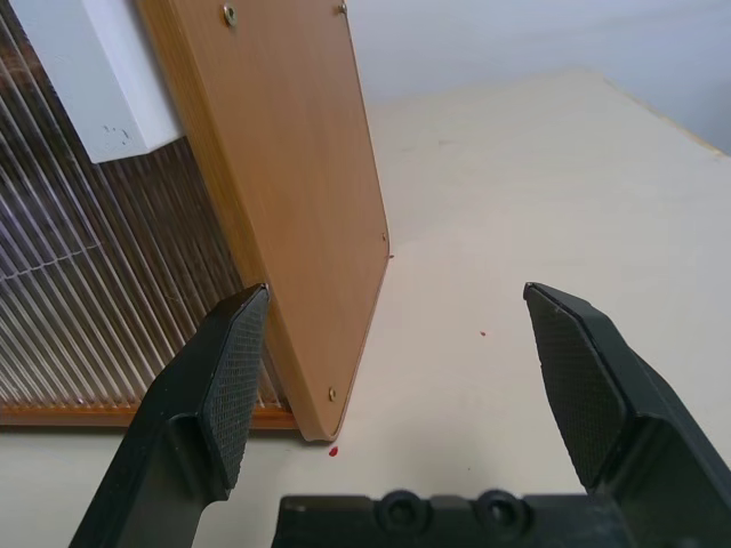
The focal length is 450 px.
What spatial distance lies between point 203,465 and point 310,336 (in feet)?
0.287

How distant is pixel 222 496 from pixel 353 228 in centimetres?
14.8

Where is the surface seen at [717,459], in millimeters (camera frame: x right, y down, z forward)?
(50, 25, 61)

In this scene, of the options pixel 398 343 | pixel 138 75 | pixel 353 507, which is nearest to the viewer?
pixel 353 507

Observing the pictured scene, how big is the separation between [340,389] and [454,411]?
0.156ft

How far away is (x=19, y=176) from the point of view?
5.47 inches

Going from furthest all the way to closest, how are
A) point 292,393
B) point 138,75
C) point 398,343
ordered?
point 398,343
point 292,393
point 138,75

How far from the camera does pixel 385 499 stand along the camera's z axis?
0.205 ft

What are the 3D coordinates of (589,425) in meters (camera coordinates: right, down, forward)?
(0.041, 0.026, 0.078)

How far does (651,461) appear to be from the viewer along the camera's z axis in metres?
0.068

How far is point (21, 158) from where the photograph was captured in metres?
0.135

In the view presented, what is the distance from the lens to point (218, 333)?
0.083 meters

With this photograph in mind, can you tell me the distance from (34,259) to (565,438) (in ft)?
0.574

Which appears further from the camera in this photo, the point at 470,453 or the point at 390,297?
the point at 390,297

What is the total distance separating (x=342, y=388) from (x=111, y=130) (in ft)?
0.423

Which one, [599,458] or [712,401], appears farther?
[712,401]

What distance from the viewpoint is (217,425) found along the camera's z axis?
73mm

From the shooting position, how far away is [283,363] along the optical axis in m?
0.153

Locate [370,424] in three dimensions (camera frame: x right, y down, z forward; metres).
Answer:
(0.006, 0.061, 0.186)

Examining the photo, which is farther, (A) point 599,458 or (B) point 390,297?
(B) point 390,297

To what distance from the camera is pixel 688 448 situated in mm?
62

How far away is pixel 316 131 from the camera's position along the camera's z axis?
0.578 ft

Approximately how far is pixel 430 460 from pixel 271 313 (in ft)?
0.285
